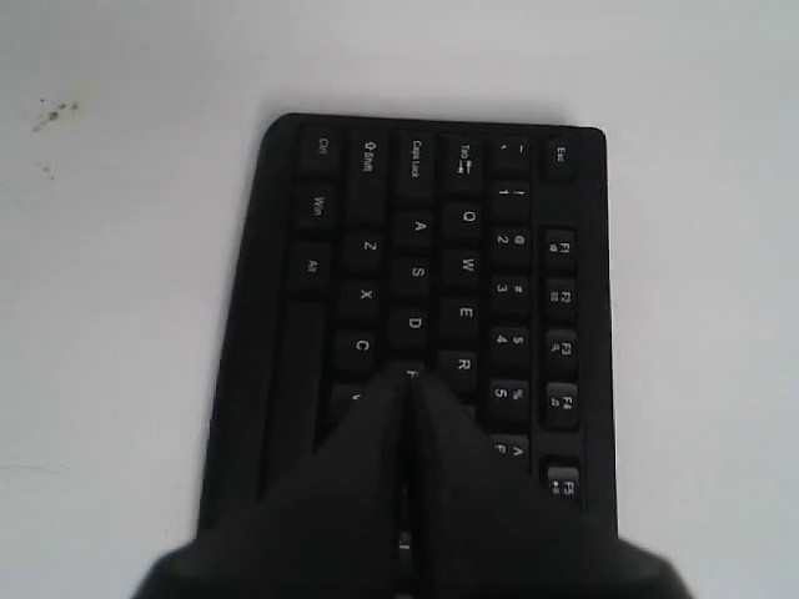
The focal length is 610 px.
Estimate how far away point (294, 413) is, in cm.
21.8
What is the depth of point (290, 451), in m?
0.215
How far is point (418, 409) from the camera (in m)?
0.098
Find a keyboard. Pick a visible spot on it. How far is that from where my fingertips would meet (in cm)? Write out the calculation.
Where the fingertips would meet: at (406, 447), depth ≈ 12.0 cm
Keyboard: at (415, 243), depth ≈ 23.4 cm
Forward = object depth − fingertip depth = 23.4 − 12.0 = 11.4 cm
Right of the fingertips ≈ 0.5 cm
Down from the fingertips ≈ -4.5 cm
Straight-line distance = √(forward² + right² + down²) = √(11.4² + 0.5² + (-4.5)²) = 12.3 cm
